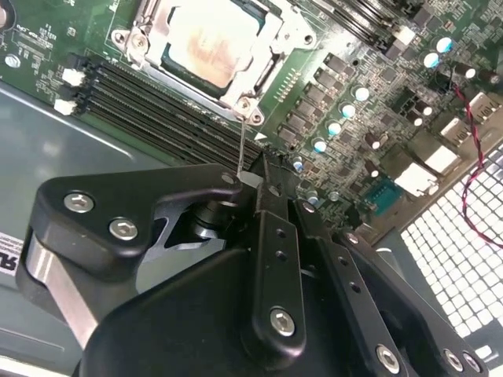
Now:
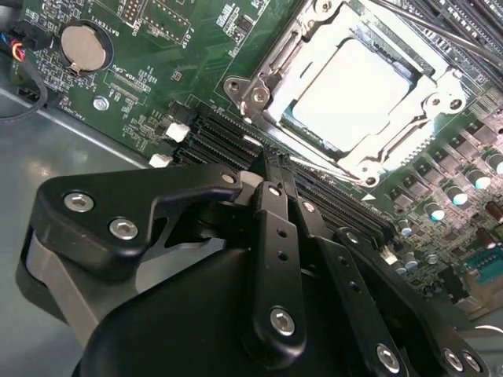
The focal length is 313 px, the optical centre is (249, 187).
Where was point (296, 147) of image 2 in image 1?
[181, 89]
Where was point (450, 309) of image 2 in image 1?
hidden
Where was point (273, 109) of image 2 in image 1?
[153, 54]
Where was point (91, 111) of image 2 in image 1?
[5, 69]
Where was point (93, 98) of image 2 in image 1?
[4, 56]
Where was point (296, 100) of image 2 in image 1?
[170, 44]
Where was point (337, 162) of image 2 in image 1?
[220, 101]
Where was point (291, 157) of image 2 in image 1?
[183, 101]
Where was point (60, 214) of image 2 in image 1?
on the gripper
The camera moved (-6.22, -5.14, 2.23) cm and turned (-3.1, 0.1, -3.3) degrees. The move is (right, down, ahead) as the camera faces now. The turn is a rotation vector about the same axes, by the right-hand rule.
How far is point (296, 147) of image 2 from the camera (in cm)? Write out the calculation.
In image 1: (181, 89)
Lens distortion: small
With the camera's turn undone = (181, 89) rotated by (3.1, -0.1, 3.3) degrees = (185, 66)
Disparity in x = 185 - 296 = -111 px
Pixels from centre = 185 - 249 = -64 px
Depth = (focal length * move right - pixels from centre * move ahead) / disparity = (313 * (-6.22) - (-64) * 2.23) / (-111) = (-1946.86 - (-142.72)) / (-111) = -1804.14 / (-111) = 16.3 cm
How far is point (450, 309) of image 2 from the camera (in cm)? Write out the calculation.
In image 1: hidden, so can't triangulate
Depth ≈ 21.4 cm
